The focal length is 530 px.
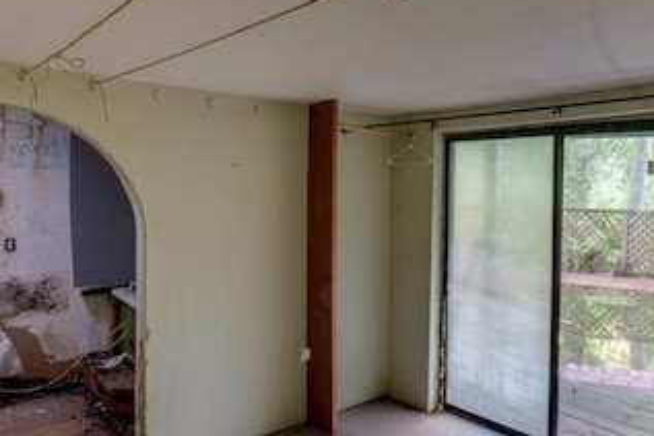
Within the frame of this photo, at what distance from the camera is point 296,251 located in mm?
3948

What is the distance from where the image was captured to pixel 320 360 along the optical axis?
152 inches

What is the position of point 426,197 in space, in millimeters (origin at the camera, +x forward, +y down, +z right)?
(4048, -168, 796)

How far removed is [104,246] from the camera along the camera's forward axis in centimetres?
594

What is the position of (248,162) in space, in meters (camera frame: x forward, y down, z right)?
(3.69, -0.39, -0.50)

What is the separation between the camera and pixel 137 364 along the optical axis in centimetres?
342

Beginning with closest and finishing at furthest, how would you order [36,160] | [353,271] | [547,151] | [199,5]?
[199,5], [547,151], [353,271], [36,160]

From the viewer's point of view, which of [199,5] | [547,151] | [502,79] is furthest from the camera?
[547,151]

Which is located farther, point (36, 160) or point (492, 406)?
point (36, 160)

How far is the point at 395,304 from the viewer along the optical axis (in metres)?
4.38

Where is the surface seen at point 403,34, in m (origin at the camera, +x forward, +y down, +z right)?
(1.95, -0.70, 0.30)

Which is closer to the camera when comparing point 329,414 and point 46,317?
point 329,414

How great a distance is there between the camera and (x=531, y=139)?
11.2 feet

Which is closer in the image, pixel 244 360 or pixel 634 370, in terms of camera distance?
pixel 634 370

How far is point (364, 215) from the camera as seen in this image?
4.23 metres

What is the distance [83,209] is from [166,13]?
4.45m

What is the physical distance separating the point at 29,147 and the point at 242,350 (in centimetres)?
331

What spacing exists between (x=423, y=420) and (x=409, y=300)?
2.89 ft

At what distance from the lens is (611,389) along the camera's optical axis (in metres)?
3.16

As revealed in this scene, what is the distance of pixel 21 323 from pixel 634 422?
5.39 meters

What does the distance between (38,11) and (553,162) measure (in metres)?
2.82

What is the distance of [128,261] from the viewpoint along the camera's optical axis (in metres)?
6.08

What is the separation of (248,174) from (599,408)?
2.73m
